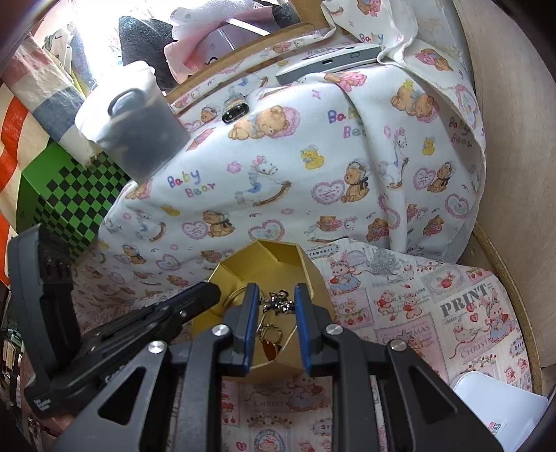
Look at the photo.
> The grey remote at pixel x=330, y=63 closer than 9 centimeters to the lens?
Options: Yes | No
No
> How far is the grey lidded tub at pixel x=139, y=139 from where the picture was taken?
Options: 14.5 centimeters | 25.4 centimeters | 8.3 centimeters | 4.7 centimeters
14.5 centimeters
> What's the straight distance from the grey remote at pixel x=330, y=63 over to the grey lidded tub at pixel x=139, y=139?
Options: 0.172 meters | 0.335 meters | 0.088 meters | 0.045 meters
0.172 meters
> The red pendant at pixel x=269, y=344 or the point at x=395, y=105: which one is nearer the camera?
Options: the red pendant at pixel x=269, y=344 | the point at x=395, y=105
the point at x=395, y=105
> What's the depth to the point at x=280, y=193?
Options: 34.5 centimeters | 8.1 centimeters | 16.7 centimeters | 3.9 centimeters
16.7 centimeters
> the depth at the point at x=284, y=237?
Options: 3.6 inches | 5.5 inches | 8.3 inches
8.3 inches
